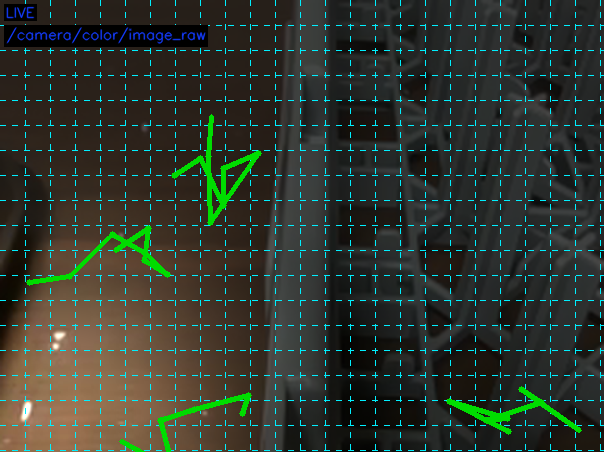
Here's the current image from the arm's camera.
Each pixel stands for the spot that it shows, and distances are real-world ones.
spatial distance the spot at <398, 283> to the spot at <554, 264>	102 mm
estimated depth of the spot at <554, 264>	167 mm
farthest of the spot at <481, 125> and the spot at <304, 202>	the spot at <481, 125>
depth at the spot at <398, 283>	267 mm
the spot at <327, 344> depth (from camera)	138 mm
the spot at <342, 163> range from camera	314 mm
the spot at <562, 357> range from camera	182 mm
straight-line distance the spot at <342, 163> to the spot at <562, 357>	148 mm
